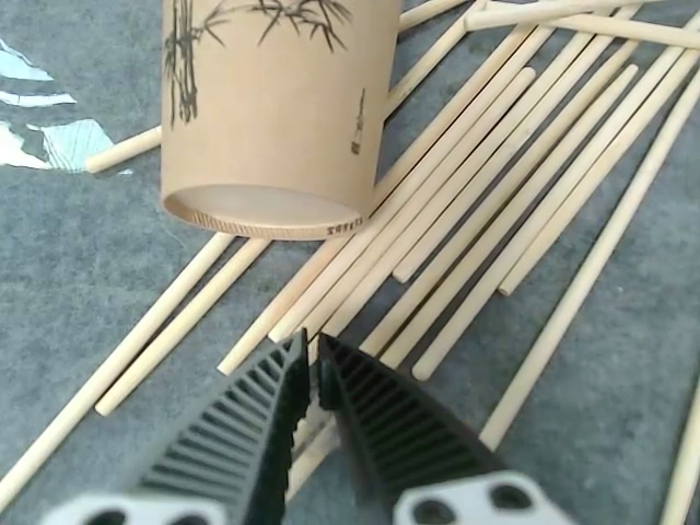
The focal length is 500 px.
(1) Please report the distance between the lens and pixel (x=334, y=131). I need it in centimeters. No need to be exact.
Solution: 11 centimeters
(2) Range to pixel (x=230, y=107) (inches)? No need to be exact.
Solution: 4 inches
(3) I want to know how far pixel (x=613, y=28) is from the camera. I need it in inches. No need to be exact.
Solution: 6 inches
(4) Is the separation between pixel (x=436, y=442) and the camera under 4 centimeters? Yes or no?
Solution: No
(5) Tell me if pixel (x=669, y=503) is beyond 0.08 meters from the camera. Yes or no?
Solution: Yes
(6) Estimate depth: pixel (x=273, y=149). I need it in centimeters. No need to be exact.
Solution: 10 centimeters
